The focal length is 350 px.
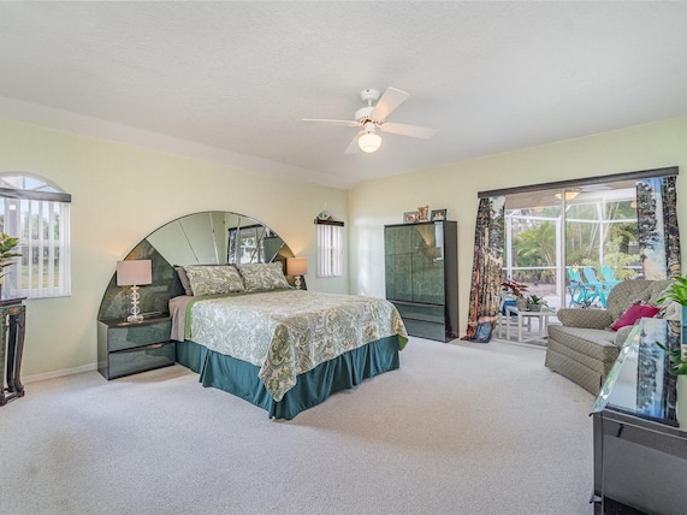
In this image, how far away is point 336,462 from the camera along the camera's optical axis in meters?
2.12

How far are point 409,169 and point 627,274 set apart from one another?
3245 millimetres

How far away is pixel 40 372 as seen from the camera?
3365 millimetres

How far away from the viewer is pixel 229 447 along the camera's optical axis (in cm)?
227

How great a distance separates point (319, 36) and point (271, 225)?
139 inches

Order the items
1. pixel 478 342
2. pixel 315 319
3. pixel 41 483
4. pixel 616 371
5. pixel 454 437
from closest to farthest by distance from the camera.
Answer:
pixel 616 371 → pixel 41 483 → pixel 454 437 → pixel 315 319 → pixel 478 342

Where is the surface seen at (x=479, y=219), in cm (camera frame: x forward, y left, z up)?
(520, -199, 56)

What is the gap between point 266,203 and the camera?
5453mm

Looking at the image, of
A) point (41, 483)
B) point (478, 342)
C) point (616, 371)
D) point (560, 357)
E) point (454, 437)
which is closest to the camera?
point (616, 371)

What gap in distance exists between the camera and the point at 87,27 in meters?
2.08

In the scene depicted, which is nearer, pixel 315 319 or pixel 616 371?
pixel 616 371

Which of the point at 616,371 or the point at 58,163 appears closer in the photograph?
the point at 616,371

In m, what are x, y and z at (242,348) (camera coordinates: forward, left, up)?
(2.95, 0.88, -0.78)

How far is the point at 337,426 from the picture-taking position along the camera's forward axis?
2570 mm

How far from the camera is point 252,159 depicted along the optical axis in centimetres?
498

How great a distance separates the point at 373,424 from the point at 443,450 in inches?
21.4

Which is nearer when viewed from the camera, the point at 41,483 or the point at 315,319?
the point at 41,483

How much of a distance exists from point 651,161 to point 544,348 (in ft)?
8.16

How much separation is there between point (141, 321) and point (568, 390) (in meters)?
4.30

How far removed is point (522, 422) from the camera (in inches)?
104

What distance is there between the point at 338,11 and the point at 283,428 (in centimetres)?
277

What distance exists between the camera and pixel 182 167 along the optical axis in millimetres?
4447

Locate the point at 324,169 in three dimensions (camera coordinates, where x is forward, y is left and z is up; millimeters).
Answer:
(5698, 330, 1456)
